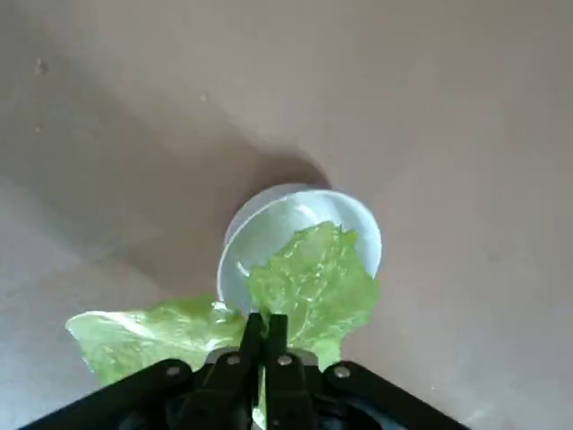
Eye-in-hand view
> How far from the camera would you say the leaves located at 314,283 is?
approx. 15.7 centimetres
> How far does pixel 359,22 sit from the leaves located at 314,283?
approx. 17.1 centimetres
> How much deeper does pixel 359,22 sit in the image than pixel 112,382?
approx. 8.3 centimetres
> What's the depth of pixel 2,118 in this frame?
approx. 18.6 centimetres
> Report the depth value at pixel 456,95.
approx. 26.6 centimetres
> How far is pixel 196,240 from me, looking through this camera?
approx. 25.2 centimetres
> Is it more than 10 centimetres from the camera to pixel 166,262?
yes
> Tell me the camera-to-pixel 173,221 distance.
approx. 24.1 centimetres
